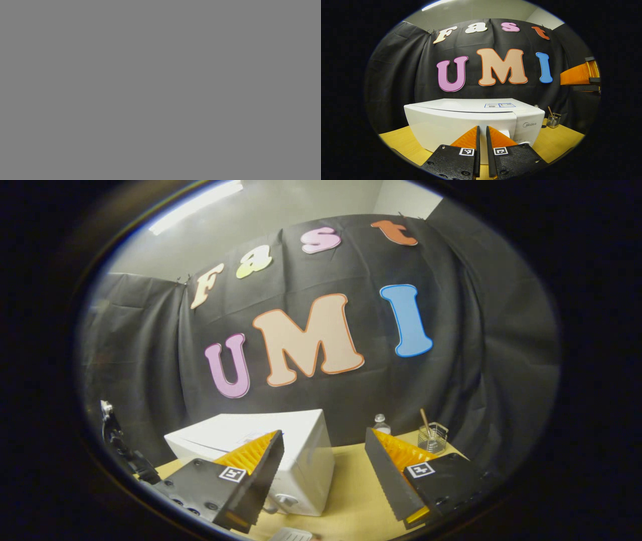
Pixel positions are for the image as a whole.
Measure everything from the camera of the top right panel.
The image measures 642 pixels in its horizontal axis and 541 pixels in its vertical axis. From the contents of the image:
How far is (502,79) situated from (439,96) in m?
0.522

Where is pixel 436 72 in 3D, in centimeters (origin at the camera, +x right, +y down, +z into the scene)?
(-39.1, -18.6, 61.0)

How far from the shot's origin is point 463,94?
0.555m

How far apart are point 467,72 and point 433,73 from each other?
0.338 meters

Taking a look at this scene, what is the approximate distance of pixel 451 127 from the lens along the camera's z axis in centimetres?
14.3

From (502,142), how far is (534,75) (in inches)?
22.13

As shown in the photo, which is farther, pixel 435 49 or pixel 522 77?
pixel 435 49

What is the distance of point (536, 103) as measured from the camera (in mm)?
486

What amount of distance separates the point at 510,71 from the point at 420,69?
846 millimetres

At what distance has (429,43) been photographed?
0.650 meters

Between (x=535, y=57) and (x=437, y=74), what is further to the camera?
(x=437, y=74)

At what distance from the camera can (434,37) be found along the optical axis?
2.141 ft

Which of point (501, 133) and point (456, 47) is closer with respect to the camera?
point (501, 133)

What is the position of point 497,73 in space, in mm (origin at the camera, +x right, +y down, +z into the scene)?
(106, -128, 487)

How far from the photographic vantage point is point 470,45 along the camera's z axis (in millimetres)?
533

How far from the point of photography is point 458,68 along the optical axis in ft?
1.804

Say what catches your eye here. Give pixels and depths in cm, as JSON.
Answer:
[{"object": "white microwave oven", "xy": [471, 120], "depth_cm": 13.8}]

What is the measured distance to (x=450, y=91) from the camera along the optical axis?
1.907 feet
